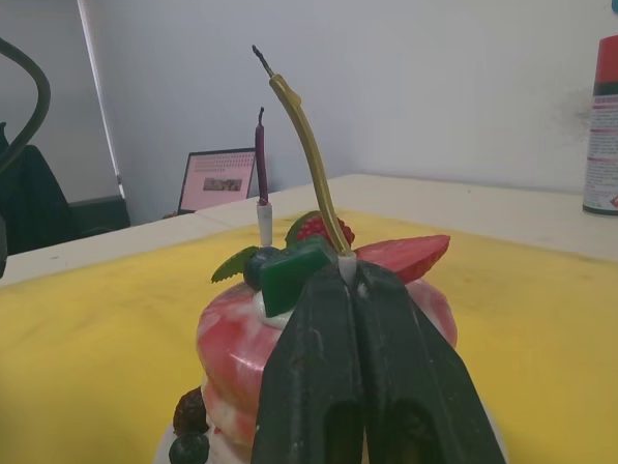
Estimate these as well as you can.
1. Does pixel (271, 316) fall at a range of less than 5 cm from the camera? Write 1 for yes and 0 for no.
0
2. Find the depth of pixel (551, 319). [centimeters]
Approximately 24.0 cm
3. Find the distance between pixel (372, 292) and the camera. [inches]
Approximately 3.1 in
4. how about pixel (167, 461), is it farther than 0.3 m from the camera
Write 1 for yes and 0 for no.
0
